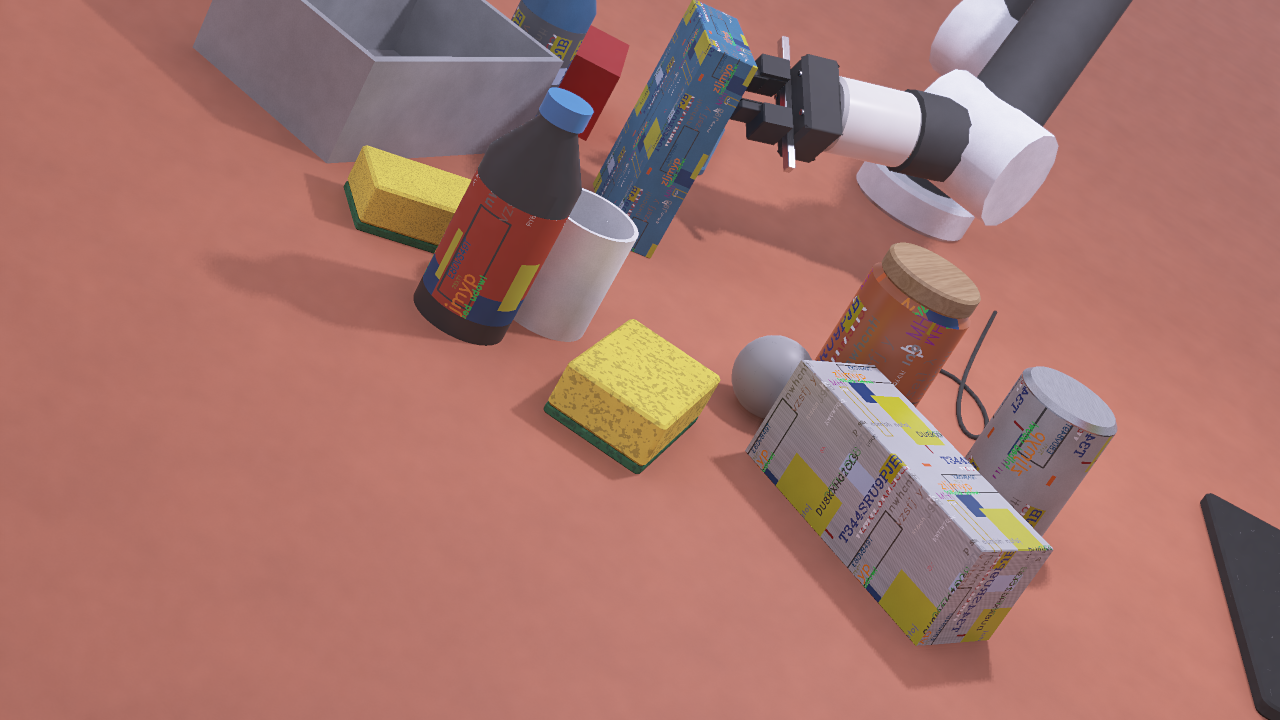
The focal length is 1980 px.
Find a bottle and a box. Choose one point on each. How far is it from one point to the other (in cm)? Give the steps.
Bottle: pixel (506, 224), depth ≈ 119.0 cm
Box: pixel (897, 503), depth ≈ 119.6 cm
Difference across the image ≈ 28.9 cm
Depth difference = 119.6 - 119.0 = 0.6 cm
Distance = √(difference across the image² + depth difference²) = √(28.9² + 0.6²) = 28.9 cm
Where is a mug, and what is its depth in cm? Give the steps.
Position in the image: (578, 269)
Edge pixels: (544, 336), (614, 205)
Size in the image = √((614 - 544)² + (336 - 205)²) = 149 px
Real size ≈ 10.1 cm
Depth = focal length × real size / size in the image = 1980 × 10.1 / 149 = 134.2 cm
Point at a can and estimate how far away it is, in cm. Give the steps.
Position in the image: (1042, 443)
Edge pixels: (995, 412), (1084, 476)
Size in the image = √((1084 - 995)² + (476 - 412)²) = 110 px
Real size ≈ 7.3 cm
Depth = focal length × real size / size in the image = 1980 × 7.3 / 110 = 131.4 cm
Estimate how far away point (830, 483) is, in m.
1.234
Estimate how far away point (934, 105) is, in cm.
156.5
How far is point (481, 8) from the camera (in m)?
1.523
